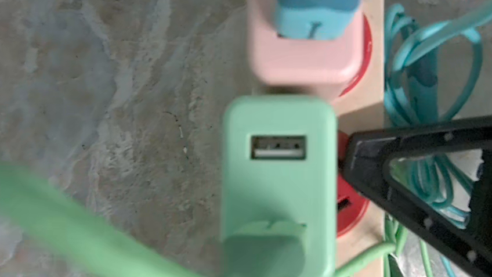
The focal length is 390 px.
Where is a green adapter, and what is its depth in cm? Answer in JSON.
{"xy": [281, 187], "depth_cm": 8.9}
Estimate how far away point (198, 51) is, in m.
0.192
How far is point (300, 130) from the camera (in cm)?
8.9
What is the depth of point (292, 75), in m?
0.100
